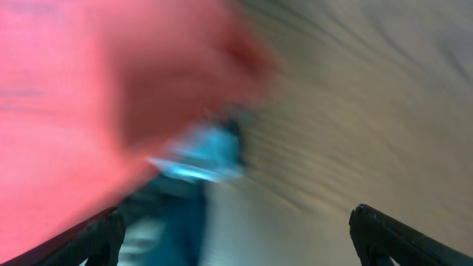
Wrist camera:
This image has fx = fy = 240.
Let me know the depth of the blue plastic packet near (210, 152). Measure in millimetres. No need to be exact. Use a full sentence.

The photo places the blue plastic packet near (210, 152) at a depth of 207 mm.

